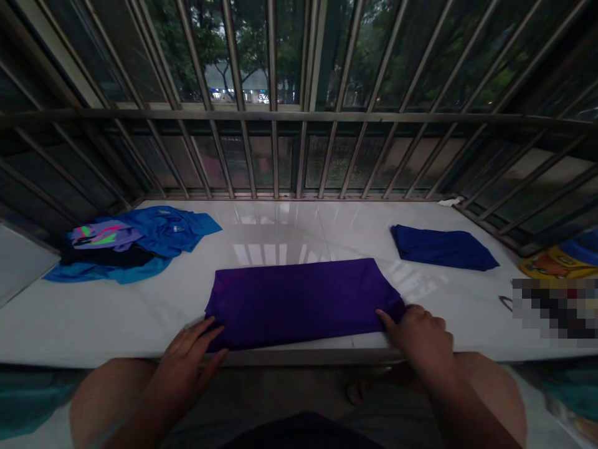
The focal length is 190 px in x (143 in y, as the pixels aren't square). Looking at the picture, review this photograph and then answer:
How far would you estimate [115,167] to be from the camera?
71.0 centimetres

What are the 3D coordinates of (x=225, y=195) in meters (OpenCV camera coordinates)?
(-0.344, -0.179, 0.882)

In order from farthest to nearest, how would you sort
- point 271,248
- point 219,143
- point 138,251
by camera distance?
point 271,248
point 219,143
point 138,251

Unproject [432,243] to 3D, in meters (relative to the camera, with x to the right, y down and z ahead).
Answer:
(0.421, 0.078, 0.639)

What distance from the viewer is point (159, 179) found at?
799mm

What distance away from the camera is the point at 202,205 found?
35.61 inches

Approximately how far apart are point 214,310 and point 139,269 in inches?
10.80

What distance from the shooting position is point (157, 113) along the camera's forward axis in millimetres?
539

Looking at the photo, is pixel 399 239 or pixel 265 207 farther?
pixel 265 207

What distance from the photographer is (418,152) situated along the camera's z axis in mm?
744

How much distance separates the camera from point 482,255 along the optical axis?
2.002 feet

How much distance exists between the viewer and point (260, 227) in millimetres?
1072

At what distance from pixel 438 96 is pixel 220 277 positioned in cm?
94.3

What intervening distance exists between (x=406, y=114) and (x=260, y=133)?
475mm

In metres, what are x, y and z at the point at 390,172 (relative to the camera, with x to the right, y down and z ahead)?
(0.378, -0.285, 0.814)

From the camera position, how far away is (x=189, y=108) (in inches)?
22.06

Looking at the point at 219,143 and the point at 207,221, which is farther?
the point at 207,221

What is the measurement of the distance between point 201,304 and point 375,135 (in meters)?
0.894

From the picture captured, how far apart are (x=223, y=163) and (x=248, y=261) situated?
0.936m

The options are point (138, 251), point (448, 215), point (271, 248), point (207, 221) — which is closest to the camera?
point (138, 251)

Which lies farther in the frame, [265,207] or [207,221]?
[265,207]

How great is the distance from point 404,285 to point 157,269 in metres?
1.475

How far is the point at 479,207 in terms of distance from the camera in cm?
83.3
